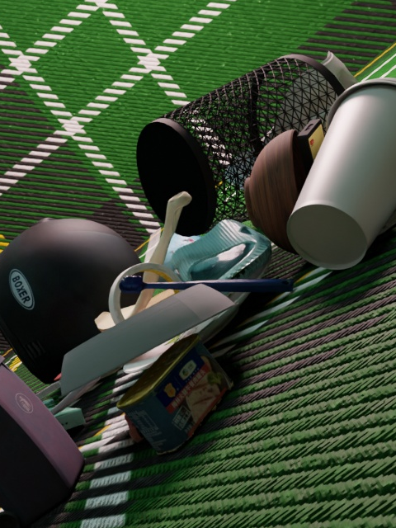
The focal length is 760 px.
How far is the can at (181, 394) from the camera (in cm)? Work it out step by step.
Edge pixels: (213, 357), (133, 438)
Real size parallel to the image plane ≈ 10.2 cm
Apparent size = √((213 − 133)² + (438 − 357)²) = 114 px
Distance from the camera = focal length × real size / apparent size = 760 × 10.2 / 114 = 68.0 cm
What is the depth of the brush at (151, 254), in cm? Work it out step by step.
Edge pixels: (188, 193), (103, 330)
Real size parallel to the image plane ≈ 20.3 cm
Apparent size = √((188 − 103)² + (330 − 193)²) = 161 px
Distance from the camera = focal length × real size / apparent size = 760 × 20.3 / 161 = 95.8 cm
